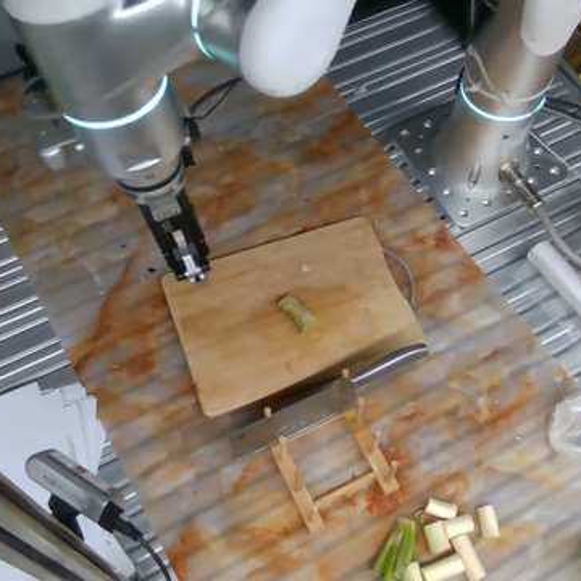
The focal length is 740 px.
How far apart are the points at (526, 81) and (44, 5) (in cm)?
67.9
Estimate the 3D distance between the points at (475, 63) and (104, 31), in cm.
61.7
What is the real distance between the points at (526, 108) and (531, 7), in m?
0.199
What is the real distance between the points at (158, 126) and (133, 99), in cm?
4.6
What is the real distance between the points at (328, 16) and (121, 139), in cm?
21.7
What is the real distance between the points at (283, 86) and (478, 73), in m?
0.529
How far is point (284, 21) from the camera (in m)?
0.560
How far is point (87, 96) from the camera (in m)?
0.620
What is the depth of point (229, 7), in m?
0.575
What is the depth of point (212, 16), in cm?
58.9
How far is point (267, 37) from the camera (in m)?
0.563
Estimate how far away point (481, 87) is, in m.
1.054
